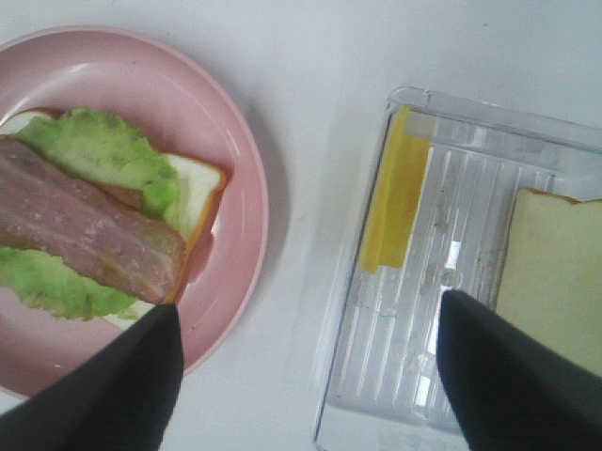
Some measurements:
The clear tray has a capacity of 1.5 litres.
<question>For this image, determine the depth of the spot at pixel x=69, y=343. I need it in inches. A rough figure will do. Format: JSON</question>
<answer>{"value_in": 11}</answer>
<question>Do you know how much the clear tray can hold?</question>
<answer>1.5 litres</answer>
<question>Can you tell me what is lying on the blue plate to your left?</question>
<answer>The plate is pink, not blue, and it has bread, lettuce and bacon on it.</answer>
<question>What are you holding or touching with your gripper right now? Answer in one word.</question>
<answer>Nothing</answer>
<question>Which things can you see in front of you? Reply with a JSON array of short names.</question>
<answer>["plate", "bread", "lettuce", "bacon", "clear tray", "yellow slice", "gripper fingers"]</answer>
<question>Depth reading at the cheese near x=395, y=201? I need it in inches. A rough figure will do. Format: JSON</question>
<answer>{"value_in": 11}</answer>
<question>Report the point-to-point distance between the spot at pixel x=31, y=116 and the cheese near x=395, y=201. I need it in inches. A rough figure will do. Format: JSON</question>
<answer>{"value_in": 8}</answer>
